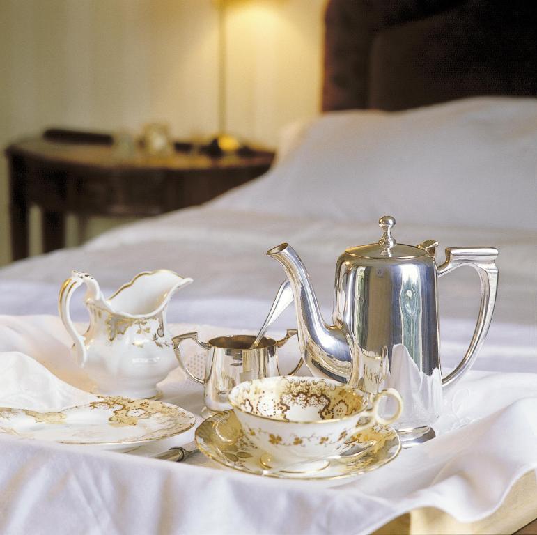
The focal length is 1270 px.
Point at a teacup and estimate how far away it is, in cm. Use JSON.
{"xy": [306, 416], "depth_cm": 93.0}
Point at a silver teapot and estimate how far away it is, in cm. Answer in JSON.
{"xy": [388, 320], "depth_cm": 96.5}
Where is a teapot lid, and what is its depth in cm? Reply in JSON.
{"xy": [387, 245], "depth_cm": 98.1}
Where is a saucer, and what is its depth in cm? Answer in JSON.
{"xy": [257, 460], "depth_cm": 90.6}
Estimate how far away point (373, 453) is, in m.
0.914
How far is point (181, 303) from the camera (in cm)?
145.7
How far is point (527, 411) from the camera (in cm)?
94.3
